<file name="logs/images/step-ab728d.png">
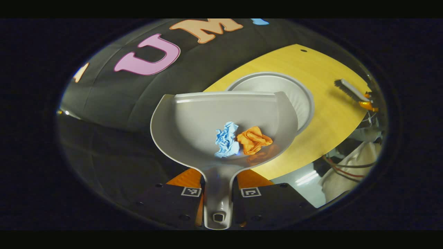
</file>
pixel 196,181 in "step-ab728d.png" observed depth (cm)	9.0
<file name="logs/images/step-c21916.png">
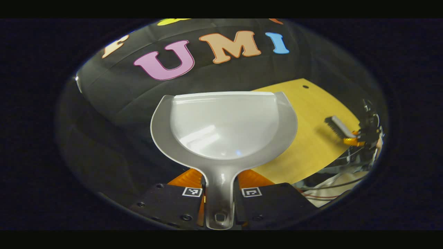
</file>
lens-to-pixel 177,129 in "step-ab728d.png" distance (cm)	16.2
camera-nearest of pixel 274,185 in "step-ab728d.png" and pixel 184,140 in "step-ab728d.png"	pixel 274,185 in "step-ab728d.png"
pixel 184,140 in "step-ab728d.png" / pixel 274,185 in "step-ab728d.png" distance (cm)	13.5
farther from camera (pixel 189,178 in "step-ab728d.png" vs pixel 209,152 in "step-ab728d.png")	pixel 209,152 in "step-ab728d.png"
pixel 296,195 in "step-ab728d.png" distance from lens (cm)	4.9
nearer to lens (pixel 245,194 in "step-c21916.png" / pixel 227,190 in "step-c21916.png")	pixel 245,194 in "step-c21916.png"
